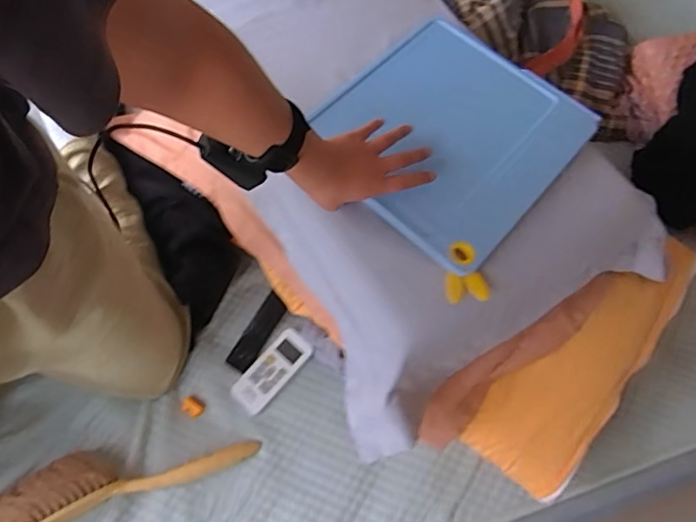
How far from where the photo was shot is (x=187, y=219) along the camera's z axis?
76.3 centimetres

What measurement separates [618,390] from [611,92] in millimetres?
549

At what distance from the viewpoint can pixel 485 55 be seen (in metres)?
0.697

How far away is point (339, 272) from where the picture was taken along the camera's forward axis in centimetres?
59.7

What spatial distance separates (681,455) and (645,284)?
9.74 inches

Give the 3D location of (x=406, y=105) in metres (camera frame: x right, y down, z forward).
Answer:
(0.067, -0.194, 0.646)

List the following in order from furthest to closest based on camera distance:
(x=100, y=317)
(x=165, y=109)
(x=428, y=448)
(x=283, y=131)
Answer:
(x=428, y=448) > (x=100, y=317) > (x=283, y=131) > (x=165, y=109)

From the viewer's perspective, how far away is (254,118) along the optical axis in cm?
39.0

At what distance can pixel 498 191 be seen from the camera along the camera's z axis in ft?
2.027

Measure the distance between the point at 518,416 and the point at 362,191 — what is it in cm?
35.3

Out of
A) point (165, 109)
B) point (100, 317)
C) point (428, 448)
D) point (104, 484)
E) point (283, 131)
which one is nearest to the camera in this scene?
point (165, 109)

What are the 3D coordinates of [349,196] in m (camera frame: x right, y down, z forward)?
(-0.002, -0.069, 0.553)

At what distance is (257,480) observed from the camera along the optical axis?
2.367 feet

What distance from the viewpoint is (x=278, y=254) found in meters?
0.691

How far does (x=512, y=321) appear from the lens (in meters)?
0.640

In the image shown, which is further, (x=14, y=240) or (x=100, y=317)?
(x=100, y=317)

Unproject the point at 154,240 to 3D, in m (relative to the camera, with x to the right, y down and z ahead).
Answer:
(-0.302, -0.033, 0.771)

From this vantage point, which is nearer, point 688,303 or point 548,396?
point 548,396

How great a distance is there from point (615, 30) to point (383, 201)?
66.1 cm

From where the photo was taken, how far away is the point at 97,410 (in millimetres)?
728

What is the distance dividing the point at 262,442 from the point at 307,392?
0.306 ft

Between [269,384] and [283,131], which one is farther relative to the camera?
[269,384]

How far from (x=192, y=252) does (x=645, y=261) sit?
2.041ft
